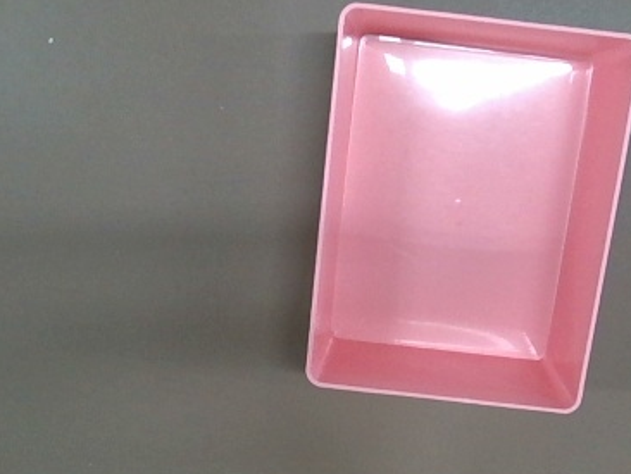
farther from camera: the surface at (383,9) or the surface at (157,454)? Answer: The surface at (157,454) is farther.
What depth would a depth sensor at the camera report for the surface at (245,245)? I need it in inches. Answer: Depth: 26.4 in.
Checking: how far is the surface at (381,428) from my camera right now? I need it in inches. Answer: Its depth is about 27.2 in.
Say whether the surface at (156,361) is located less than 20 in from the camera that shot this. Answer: No.
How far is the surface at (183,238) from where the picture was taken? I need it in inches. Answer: It's roughly 26.7 in from the lens.
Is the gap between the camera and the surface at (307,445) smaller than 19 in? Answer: No.
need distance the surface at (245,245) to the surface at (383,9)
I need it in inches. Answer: About 10.5 in.
